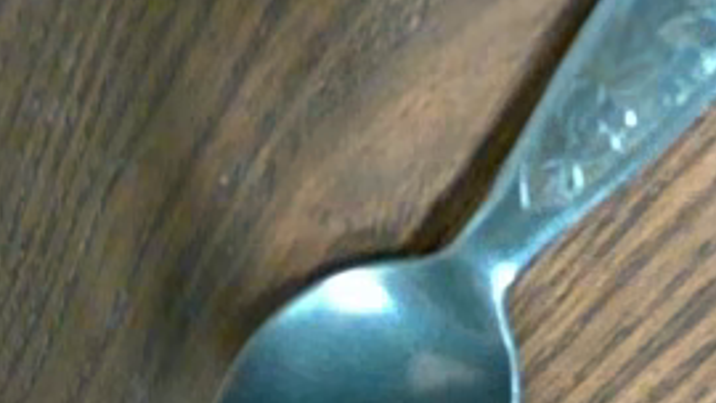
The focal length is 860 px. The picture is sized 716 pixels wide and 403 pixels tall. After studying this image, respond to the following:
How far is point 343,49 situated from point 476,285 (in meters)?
0.025

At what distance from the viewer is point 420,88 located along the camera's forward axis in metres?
0.079

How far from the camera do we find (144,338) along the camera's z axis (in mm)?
99

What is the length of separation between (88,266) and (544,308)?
0.052 metres

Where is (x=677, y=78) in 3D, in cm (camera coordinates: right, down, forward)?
(2.5, -0.9, 7.0)

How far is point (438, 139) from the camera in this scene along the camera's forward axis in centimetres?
8.0

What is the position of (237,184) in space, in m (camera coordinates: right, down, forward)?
(-0.013, -0.002, 0.088)

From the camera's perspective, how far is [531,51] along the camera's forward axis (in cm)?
7.4

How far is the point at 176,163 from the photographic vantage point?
0.090 meters

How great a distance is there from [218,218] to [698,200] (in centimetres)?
4.6

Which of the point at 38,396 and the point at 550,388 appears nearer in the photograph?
the point at 550,388

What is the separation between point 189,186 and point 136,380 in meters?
0.027

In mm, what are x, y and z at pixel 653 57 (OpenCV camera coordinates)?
(23, -11, 70)

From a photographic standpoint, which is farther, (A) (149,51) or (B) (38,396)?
(B) (38,396)

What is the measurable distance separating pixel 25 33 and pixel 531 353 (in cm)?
6.2

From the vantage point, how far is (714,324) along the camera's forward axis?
0.252ft

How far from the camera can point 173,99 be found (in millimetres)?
87

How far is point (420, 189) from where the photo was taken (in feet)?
0.268

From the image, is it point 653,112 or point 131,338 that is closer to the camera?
point 653,112

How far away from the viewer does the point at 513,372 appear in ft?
0.273

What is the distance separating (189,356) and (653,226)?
0.052 meters
